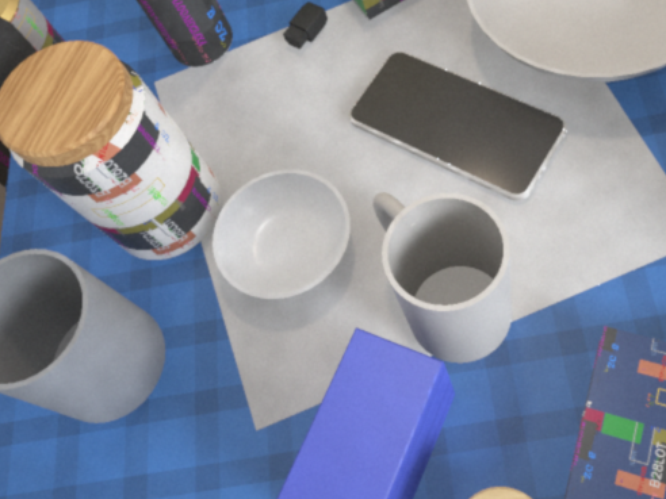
depth of the plug at (305, 25)
Measure in millimetres. A rough figure will do. Answer: 589 millimetres.
Checking: how far is the mug at (39, 325) from my camera right now? Measure in millimetres. A rough figure will do. Answer: It's 516 millimetres away.
Identify whichever of the spot at (594, 411) and the spot at (382, 298) lies farther from the camera. Answer: It would be the spot at (382, 298).
Find the distance between the spot at (98, 91) and the camera. Measure in millimetres. A rough figure will do. Answer: Around 428 millimetres.
What's the distance to the spot at (310, 244) from the camera position? Measure in millimetres. A rough figure will do. Answer: 526 millimetres or so.
Is the camera more than 200 millimetres away from the spot at (42, 268)? Return a boolean. Answer: True
Can you tell if the spot at (515, 34) is closer to the camera than the spot at (121, 365)? Return a boolean. Answer: False
